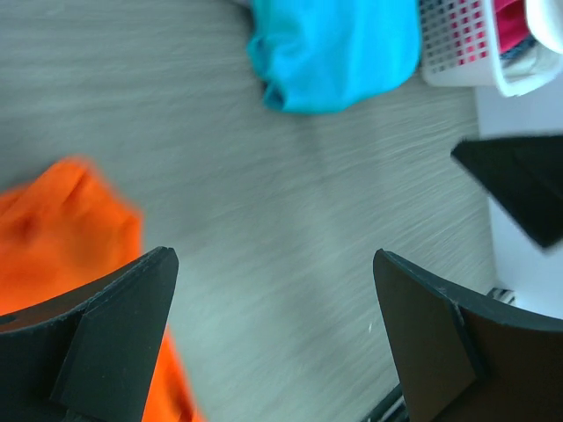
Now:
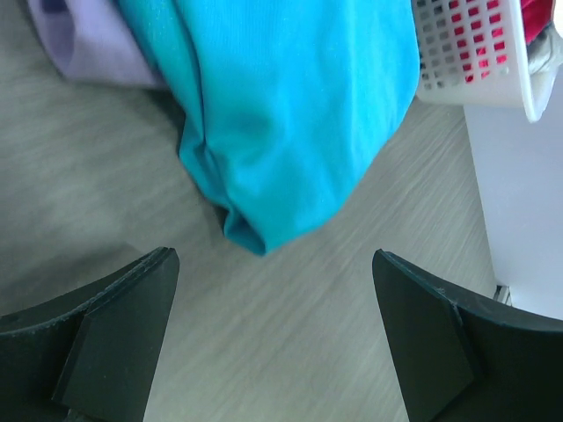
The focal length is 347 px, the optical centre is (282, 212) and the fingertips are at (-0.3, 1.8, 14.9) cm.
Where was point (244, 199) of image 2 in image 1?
[279, 77]
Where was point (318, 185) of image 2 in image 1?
[326, 86]
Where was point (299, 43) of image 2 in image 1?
out of view
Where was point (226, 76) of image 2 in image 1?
out of view
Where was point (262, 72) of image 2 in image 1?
[300, 3]
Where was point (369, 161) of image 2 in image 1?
[368, 90]
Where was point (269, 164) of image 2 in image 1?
[297, 62]
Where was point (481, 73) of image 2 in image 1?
[468, 57]
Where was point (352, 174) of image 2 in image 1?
[351, 88]
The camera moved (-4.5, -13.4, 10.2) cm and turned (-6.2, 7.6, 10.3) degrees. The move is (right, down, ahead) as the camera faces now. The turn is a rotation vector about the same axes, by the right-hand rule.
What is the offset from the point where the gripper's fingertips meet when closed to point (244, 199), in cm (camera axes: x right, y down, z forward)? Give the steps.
Match in image 1: (279, 77)
Lens distortion: small
With the camera's turn undone = (279, 77) rotated by (6.2, -7.6, -10.3) degrees = (202, 37)
Shift in y = 37 - 199 = -162 px
Pixels from centre = 37 - 212 = -175 px
Depth = (focal length * move down - pixels from centre * move ahead) / shift = (347 * (-13.4) - (-175) * 10.2) / (-162) = (-4649.8 - (-1785)) / (-162) = -2864.8 / (-162) = 17.7 cm
Right of the camera = (x - centre x) * depth / focal length = (244 - 282) * 17.7 / 347 = -1.9 cm
Down from the camera = (y - centre y) * depth / focal length = (199 - 212) * 17.7 / 347 = -0.7 cm
From the fingertips = (right, down, depth) - fingertips = (-1.9, -0.7, 17.7) - (-0.3, 1.8, 14.9) = (-1.6, -2.5, 2.8) cm
Between the fingers? no
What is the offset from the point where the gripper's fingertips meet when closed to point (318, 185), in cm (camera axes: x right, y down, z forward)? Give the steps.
Match in image 1: (326, 86)
Lens distortion: small
With the camera's turn undone = (326, 86) rotated by (6.2, -7.6, -10.3) degrees = (253, 40)
Shift in y = 40 - 185 = -145 px
Pixels from centre = 40 - 212 = -172 px
Depth = (focal length * move down - pixels from centre * move ahead) / shift = (347 * (-13.4) - (-172) * 10.2) / (-145) = (-4649.8 - (-1754.4)) / (-145) = -2895.4 / (-145) = 20.0 cm
Right of the camera = (x - centre x) * depth / focal length = (318 - 282) * 20.0 / 347 = 2.1 cm
Down from the camera = (y - centre y) * depth / focal length = (185 - 212) * 20.0 / 347 = -1.6 cm
From the fingertips = (right, down, depth) - fingertips = (2.1, -1.6, 20.0) - (-0.3, 1.8, 14.9) = (2.4, -3.4, 5.1) cm
Between the fingers? no
